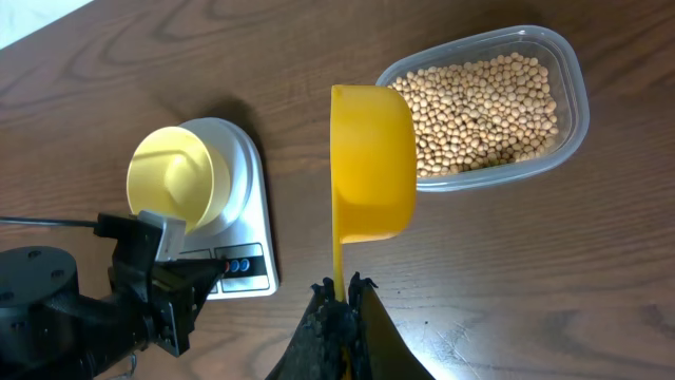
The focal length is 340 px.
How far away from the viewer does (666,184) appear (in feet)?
0.940

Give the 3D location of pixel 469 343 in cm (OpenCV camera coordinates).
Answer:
(13.2, 15.1, 33.0)

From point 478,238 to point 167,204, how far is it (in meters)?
0.347

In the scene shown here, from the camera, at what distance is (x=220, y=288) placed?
1.348 feet

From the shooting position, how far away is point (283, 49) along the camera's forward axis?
417 mm

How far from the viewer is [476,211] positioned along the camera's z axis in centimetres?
33.5

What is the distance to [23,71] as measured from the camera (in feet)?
1.923

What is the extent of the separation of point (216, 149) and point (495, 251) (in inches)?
11.87

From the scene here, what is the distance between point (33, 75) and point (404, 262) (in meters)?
0.682

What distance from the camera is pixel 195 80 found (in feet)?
1.507

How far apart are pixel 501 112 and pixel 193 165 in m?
0.332

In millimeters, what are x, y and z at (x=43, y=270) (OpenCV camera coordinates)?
(-194, 55, 226)

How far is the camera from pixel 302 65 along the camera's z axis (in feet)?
1.336

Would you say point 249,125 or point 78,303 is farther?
point 249,125

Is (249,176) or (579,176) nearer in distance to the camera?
(579,176)

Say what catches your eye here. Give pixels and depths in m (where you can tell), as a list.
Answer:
- pale yellow bowl (173, 181): 0.411 m
- clear container (571, 126)
- bright yellow scoop (371, 158)
- white scale (258, 201): 0.391 m

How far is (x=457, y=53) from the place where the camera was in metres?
0.285

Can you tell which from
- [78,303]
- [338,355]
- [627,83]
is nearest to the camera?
[338,355]
